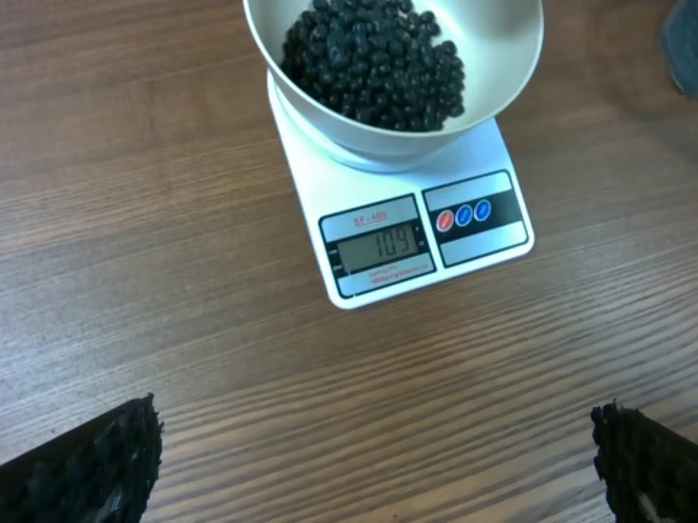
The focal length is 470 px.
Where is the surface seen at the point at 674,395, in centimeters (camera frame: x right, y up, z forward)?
(24.3, -10.1, 33.0)

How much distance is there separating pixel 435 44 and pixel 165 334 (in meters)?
0.26

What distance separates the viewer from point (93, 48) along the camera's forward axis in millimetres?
341

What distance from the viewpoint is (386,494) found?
11.76 inches

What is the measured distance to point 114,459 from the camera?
8.4 cm

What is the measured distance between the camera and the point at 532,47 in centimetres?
26.0

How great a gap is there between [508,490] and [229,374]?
0.654 feet

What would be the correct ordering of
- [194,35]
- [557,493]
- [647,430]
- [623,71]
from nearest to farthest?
[647,430] → [557,493] → [194,35] → [623,71]

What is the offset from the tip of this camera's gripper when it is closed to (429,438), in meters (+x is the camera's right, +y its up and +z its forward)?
(0.046, -0.083, 0.213)

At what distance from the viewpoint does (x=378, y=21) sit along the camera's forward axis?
0.30 m

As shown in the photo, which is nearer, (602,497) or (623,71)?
(602,497)

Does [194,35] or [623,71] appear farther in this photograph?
[623,71]

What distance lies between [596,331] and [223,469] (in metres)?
0.27

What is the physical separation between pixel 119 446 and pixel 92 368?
0.24 metres

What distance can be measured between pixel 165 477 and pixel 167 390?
0.166 feet

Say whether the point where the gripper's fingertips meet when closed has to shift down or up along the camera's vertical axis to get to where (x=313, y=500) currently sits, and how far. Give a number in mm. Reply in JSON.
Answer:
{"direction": "down", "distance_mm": 114}

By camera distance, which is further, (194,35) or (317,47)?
(194,35)

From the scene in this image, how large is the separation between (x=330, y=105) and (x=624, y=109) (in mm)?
261

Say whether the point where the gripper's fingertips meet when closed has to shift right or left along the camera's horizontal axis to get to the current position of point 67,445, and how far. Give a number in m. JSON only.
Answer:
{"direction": "left", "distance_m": 0.050}

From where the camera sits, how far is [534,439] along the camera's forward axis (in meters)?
0.31

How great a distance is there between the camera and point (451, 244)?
0.32 metres

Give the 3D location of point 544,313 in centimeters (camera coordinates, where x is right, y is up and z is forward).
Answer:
(14.3, -3.8, 33.3)

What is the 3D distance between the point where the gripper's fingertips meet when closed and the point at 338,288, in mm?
211

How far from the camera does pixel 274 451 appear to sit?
0.30 metres

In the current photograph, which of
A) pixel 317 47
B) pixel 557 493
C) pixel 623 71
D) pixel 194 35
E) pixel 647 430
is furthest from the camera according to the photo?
pixel 623 71

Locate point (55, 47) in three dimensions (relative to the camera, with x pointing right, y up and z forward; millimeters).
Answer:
(-199, 147, 339)

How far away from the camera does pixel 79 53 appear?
13.37 inches
